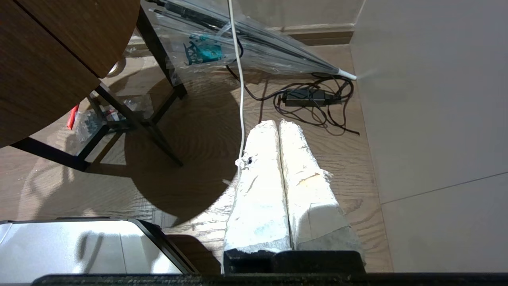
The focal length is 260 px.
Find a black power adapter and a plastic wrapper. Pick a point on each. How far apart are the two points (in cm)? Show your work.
Black power adapter: at (300, 97), depth ~ 77.2 cm
Plastic wrapper: at (193, 27), depth ~ 65.1 cm
Difference in the image plane ~ 33.7 cm
Depth difference = 77.2 - 65.1 = 12.1 cm
Total distance = sqrt(difference in the image plane**2 + depth difference**2) = sqrt(33.7**2 + 12.1**2) = 35.8 cm
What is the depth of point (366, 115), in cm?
70.5
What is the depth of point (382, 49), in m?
0.59
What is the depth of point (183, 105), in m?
0.83
